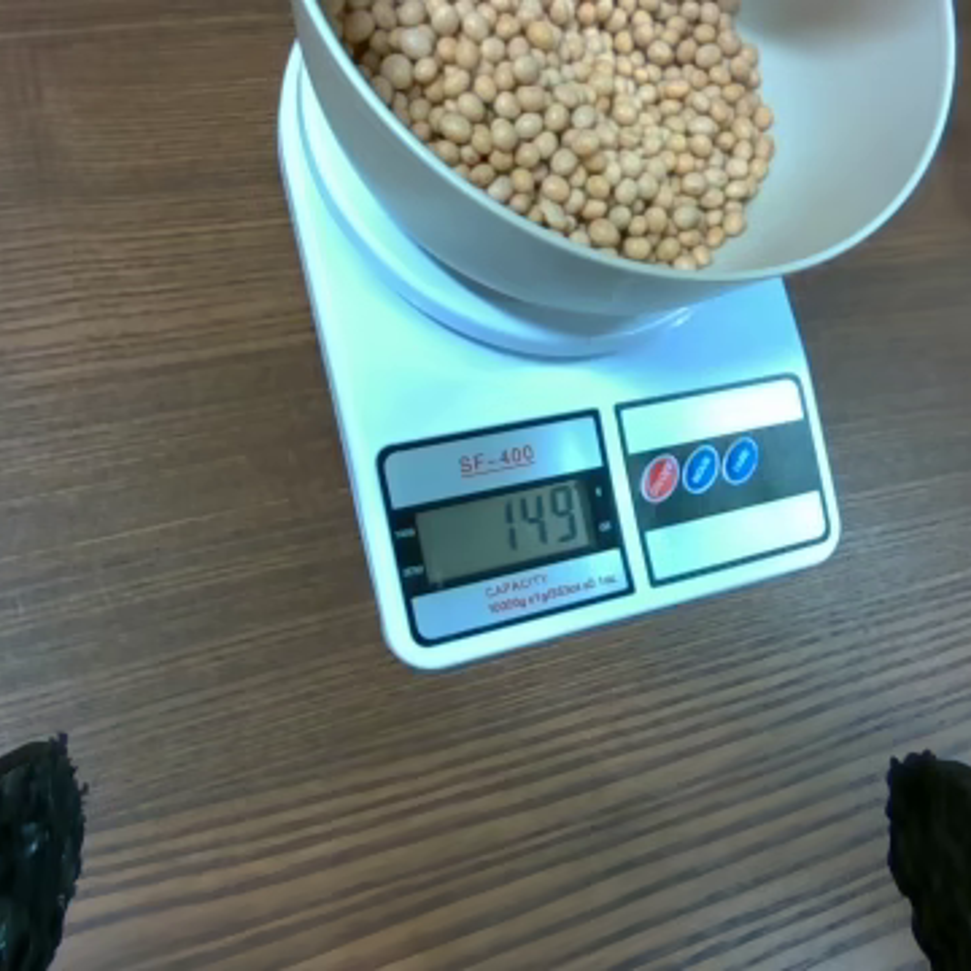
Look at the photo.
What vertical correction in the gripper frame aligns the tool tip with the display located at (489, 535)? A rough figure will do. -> 5 cm down
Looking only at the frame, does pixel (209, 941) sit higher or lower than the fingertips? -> Lower
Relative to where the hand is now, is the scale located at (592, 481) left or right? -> Right
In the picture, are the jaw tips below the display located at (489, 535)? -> Yes
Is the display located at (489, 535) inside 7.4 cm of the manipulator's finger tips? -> No
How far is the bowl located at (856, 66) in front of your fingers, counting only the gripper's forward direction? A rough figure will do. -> 19 cm
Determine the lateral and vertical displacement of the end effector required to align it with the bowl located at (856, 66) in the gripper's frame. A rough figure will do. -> 10 cm right, 7 cm up
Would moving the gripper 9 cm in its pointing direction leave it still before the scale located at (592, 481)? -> Yes
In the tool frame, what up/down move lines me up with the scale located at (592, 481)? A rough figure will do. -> 4 cm down
